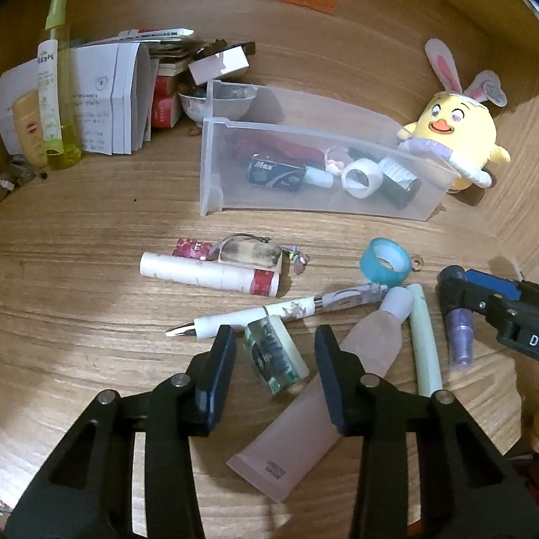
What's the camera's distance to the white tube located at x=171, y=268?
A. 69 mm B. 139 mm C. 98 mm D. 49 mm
B
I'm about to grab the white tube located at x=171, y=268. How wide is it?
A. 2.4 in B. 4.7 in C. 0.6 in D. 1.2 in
C
